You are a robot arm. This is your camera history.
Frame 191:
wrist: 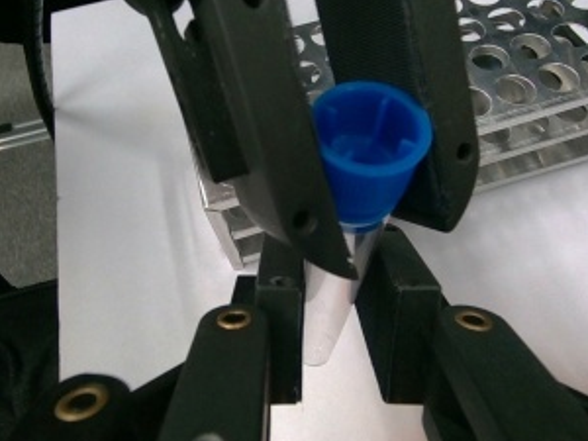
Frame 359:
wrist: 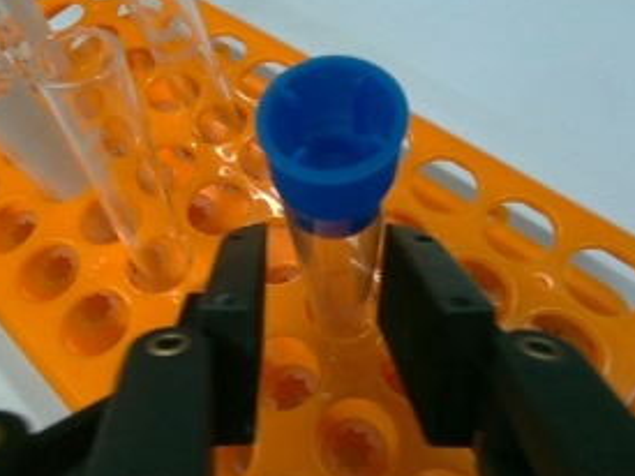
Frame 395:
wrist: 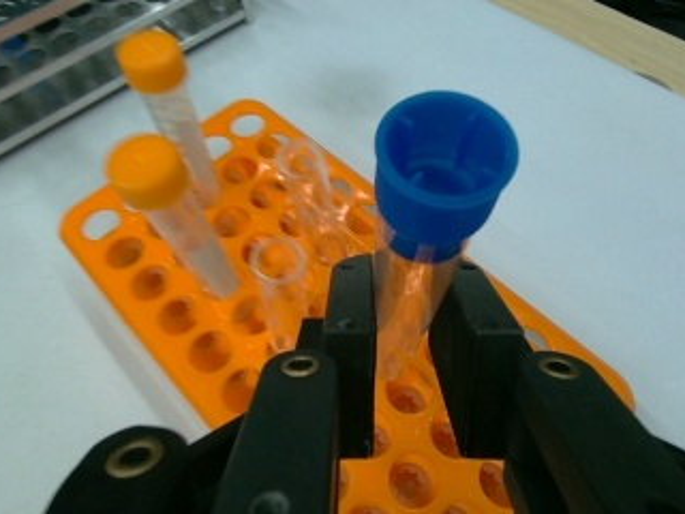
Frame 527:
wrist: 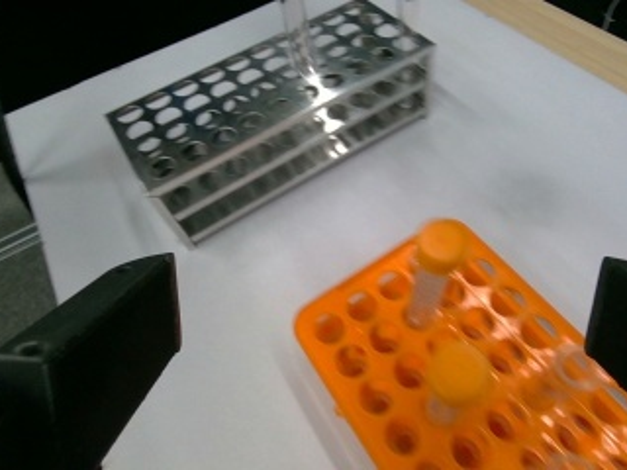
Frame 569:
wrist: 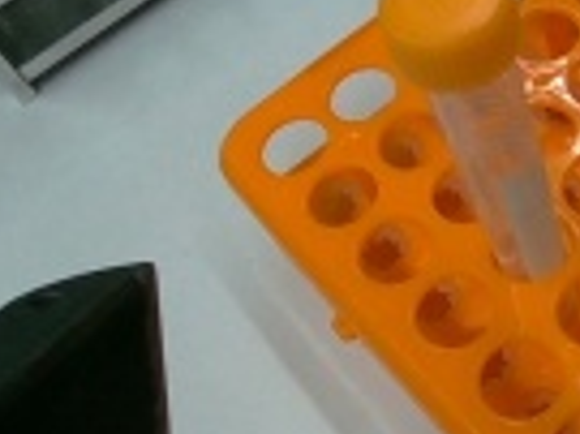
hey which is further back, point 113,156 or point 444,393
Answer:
Point 113,156.
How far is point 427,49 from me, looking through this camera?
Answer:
136 mm.
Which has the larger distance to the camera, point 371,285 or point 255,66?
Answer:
Point 255,66.
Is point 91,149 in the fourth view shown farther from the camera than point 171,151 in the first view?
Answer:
Yes.
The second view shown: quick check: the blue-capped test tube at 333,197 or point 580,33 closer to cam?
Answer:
The blue-capped test tube at 333,197.
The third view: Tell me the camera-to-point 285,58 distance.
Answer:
355 mm.
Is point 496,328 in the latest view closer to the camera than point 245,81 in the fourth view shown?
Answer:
Yes.
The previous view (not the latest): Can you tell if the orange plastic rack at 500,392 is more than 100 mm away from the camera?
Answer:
Yes.
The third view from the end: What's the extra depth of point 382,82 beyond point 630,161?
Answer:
48 mm.
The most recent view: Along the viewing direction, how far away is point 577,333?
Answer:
191 mm.
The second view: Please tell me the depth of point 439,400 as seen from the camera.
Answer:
73 mm.
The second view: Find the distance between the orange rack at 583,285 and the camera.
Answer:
130 mm.
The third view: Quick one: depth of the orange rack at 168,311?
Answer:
199 mm.
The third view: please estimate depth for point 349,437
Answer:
78 mm.
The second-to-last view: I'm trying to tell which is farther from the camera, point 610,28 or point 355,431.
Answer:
Point 610,28.
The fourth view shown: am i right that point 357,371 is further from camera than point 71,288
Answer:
No.
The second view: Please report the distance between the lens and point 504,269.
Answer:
129 mm.
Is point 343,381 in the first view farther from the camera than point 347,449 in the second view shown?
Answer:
Yes.
